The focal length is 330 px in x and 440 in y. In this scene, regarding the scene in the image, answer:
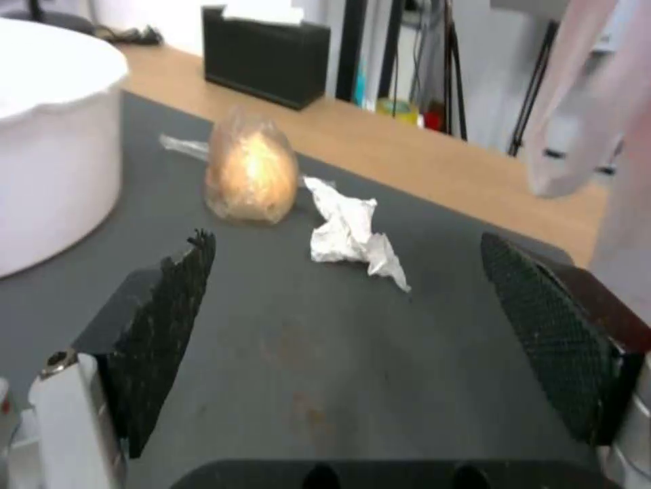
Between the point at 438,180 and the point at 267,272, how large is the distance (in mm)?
301

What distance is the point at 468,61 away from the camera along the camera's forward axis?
2421 mm

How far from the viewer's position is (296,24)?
1.856 ft

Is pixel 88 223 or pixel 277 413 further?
pixel 88 223

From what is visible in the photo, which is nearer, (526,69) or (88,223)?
(88,223)

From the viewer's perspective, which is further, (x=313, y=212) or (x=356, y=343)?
(x=313, y=212)

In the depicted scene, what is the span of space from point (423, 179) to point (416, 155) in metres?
0.069

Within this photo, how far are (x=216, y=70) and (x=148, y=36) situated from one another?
0.895 feet

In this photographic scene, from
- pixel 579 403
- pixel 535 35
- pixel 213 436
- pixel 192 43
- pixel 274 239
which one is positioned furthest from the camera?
pixel 535 35

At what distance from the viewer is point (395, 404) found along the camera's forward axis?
211 millimetres

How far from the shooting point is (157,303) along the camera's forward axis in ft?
0.282

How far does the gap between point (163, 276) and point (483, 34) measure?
274.4 cm

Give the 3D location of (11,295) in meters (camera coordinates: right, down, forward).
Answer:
(-0.223, 0.029, 0.231)

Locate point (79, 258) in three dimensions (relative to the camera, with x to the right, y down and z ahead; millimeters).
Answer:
(-198, 10, 262)

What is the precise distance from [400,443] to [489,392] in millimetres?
78

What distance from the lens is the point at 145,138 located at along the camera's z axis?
41.4cm

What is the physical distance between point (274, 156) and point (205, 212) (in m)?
0.080

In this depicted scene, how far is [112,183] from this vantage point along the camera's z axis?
0.969 ft

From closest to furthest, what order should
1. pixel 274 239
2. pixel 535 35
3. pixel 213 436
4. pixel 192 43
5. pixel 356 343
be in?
pixel 213 436 → pixel 356 343 → pixel 274 239 → pixel 192 43 → pixel 535 35

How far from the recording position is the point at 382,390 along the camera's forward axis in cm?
21.7

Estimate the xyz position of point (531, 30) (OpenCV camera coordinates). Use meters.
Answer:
(1.364, -1.060, 2.198)

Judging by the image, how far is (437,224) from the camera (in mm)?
378

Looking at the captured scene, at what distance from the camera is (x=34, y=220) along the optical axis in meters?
0.230
